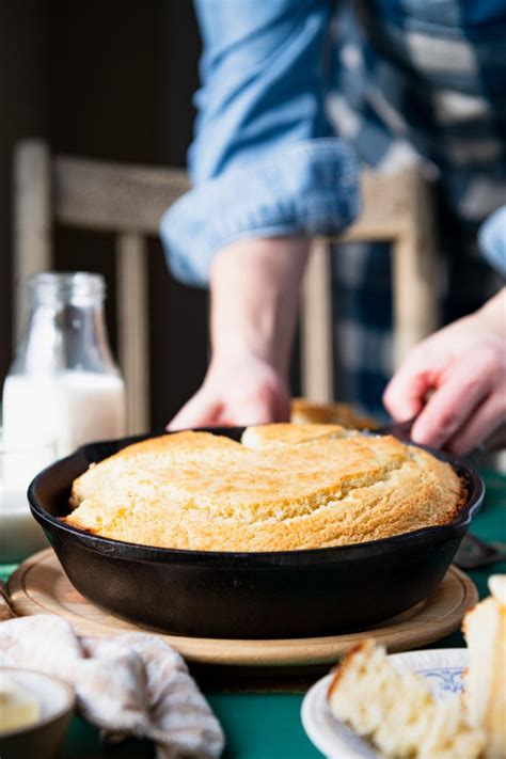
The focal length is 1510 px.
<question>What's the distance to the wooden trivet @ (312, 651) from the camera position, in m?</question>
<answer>0.789 m.</answer>
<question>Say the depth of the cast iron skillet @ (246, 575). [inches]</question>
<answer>30.5 in.</answer>
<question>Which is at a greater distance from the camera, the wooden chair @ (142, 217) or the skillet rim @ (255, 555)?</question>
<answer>The wooden chair.</answer>
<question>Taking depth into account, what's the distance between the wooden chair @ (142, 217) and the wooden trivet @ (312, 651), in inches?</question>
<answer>43.3 in.</answer>
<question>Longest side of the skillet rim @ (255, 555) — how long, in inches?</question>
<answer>9.0 in.</answer>
